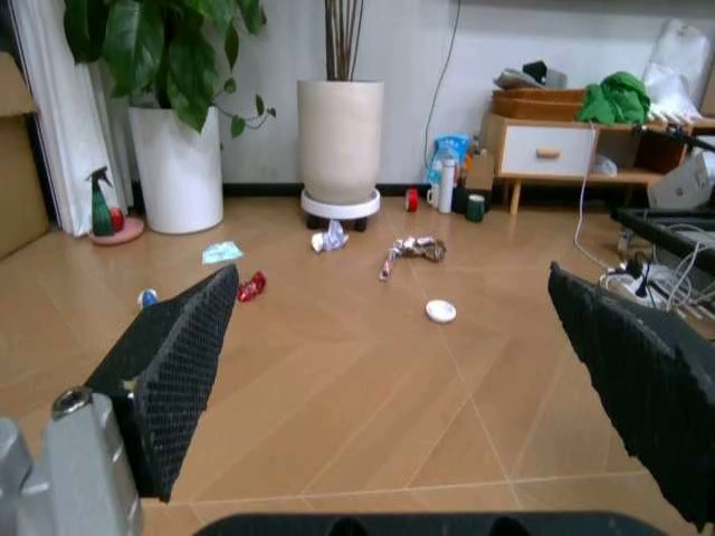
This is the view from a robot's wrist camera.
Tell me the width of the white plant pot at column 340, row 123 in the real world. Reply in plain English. Roughly 14.5 inches.
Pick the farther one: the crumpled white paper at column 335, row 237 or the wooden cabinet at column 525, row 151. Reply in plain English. That would be the wooden cabinet.
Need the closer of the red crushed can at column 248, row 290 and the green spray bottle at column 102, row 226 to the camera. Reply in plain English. The red crushed can is closer to the camera.
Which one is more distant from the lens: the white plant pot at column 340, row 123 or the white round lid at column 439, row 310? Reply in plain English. Farther: the white plant pot
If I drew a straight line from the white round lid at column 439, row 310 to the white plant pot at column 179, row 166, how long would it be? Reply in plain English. My estimate is 46.8 inches.
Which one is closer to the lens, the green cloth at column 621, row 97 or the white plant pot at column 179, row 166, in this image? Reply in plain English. The white plant pot is nearer the lens.
